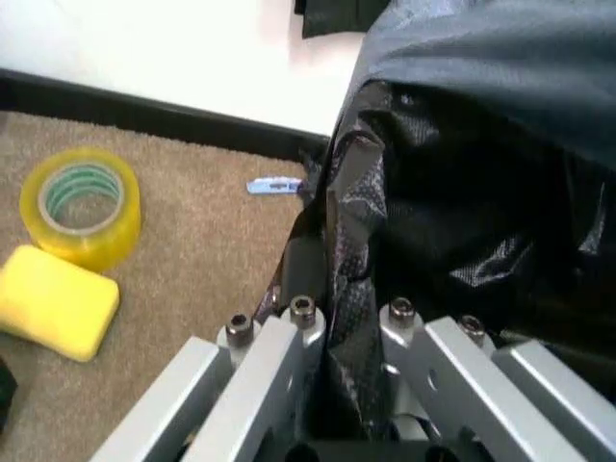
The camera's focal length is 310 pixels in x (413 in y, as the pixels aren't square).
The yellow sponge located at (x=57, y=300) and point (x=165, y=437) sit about 14.5in from each other.
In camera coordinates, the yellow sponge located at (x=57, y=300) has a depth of 13.3in.
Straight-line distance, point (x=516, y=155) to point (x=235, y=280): 14.7in.
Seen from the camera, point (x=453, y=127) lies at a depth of 4.8in.
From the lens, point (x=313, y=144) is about 21.5in away.
